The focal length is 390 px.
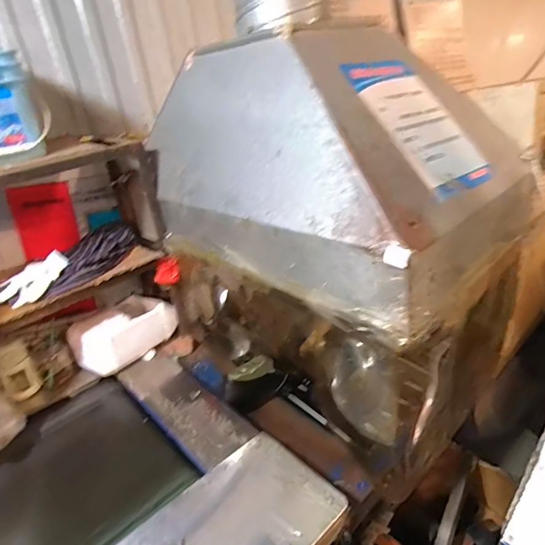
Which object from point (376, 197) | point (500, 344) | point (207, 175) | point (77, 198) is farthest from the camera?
point (77, 198)

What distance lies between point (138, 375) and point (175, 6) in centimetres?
112.3

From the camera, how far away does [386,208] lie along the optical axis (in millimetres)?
556

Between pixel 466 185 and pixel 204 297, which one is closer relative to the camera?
pixel 466 185

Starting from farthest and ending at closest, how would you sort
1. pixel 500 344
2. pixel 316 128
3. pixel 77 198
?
1. pixel 77 198
2. pixel 500 344
3. pixel 316 128

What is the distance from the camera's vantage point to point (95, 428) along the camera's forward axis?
2.944ft

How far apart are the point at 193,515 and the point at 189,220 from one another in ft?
2.125

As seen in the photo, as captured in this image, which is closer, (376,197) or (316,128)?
(376,197)

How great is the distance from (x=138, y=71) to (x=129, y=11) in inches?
6.10

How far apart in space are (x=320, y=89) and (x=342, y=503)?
0.677m

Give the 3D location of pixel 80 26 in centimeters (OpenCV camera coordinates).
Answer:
(-52.2, -66.9, 103.7)

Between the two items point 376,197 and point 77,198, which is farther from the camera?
point 77,198

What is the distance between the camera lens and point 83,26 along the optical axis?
104.1cm

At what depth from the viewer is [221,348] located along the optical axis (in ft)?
3.831

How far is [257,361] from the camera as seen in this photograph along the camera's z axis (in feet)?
3.099

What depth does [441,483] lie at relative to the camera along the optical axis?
1133mm

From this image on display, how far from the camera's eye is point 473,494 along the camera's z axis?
1.078 metres

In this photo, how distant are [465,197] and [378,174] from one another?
15.7cm

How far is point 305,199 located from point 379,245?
162 millimetres

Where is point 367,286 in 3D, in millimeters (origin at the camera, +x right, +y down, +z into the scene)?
(147, 21, 602)

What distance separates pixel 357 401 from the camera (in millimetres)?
918

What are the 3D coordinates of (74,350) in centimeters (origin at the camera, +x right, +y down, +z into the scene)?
(-53.1, 20.9, 104.2)

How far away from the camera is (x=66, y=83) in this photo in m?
1.003
